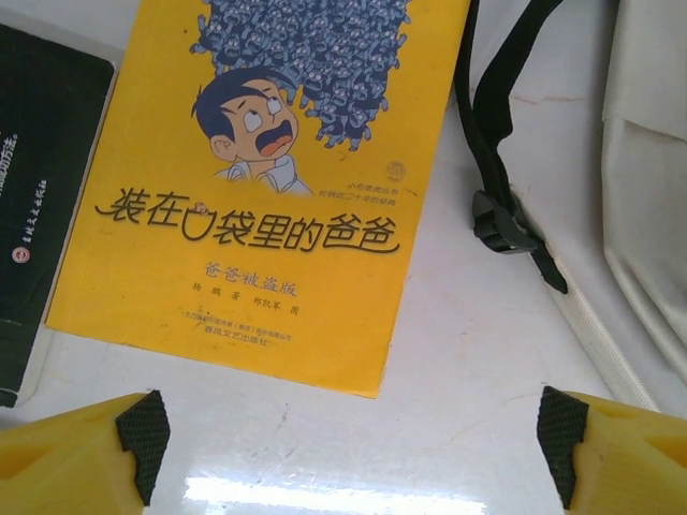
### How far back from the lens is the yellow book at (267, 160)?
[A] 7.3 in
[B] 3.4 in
A

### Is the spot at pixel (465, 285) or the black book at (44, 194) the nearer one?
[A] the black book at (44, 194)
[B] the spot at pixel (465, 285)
A

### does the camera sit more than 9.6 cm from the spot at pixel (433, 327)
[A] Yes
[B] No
A

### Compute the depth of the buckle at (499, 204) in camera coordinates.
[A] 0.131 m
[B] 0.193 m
B

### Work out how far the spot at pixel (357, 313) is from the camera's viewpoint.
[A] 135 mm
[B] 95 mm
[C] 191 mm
C

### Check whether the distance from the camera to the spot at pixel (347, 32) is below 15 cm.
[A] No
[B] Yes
A

